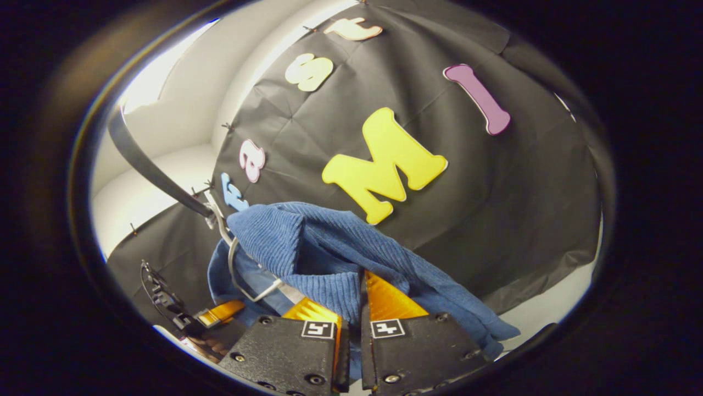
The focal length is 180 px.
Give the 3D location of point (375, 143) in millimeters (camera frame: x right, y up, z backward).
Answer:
(71, 211, -530)

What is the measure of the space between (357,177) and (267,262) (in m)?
0.51

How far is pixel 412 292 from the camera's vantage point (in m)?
0.13

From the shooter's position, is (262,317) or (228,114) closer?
(262,317)

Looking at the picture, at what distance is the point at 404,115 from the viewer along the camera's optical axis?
47.5 cm

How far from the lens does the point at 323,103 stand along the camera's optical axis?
0.56 m

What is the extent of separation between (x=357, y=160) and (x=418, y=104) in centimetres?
29.3

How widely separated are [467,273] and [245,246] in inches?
31.42

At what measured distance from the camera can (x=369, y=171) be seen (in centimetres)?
56.8

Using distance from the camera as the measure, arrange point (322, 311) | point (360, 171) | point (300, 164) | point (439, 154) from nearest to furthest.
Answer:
point (322, 311)
point (439, 154)
point (360, 171)
point (300, 164)

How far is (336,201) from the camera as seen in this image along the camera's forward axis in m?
0.66

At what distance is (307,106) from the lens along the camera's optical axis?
0.59 metres

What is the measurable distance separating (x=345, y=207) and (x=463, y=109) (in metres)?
0.56

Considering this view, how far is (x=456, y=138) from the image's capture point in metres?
0.44

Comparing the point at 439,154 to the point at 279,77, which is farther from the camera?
the point at 279,77

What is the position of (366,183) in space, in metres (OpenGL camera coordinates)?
(0.045, 0.071, -0.585)

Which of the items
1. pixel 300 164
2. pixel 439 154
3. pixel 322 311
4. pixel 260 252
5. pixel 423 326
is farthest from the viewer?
pixel 300 164

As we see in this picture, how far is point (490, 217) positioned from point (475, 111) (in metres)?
0.40

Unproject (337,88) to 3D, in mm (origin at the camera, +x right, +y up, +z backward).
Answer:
(-56, 471, -523)

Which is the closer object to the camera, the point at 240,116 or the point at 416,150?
the point at 416,150

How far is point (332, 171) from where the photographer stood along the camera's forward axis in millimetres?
619

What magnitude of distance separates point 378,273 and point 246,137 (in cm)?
97.2

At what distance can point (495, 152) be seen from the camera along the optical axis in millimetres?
407
